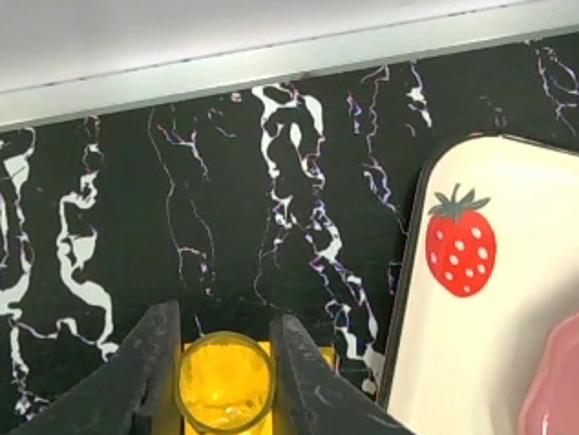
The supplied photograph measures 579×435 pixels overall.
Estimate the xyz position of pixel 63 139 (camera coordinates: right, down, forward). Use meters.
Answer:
(-0.134, -0.046, 0.413)

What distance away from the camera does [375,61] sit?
446mm

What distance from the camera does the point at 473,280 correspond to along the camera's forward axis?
40.7 cm

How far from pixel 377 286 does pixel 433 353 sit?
0.048m

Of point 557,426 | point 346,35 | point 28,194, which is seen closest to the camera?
point 557,426

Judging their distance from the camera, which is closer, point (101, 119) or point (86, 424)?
point (86, 424)

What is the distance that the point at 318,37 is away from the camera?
1.463 feet

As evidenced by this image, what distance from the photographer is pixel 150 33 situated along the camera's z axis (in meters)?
0.412

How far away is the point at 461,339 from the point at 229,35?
22.3 cm

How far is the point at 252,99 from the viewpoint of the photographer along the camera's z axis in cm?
43.1

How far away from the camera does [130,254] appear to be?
1.306 ft

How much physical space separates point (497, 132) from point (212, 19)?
0.178 m

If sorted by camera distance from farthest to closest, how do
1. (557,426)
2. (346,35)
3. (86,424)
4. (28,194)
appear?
(346,35) → (28,194) → (557,426) → (86,424)

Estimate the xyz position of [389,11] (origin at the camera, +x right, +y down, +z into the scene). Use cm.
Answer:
(6.1, -12.7, 44.9)

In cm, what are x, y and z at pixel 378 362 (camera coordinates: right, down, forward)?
(4.9, 8.0, 39.4)

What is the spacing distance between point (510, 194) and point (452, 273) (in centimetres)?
5.9

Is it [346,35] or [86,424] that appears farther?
[346,35]

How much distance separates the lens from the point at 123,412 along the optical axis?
89 mm

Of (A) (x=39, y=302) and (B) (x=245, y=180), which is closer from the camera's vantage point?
(A) (x=39, y=302)

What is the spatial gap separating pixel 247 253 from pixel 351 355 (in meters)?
0.081

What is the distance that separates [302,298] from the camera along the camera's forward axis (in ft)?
1.312

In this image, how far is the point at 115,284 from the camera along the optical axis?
393 millimetres
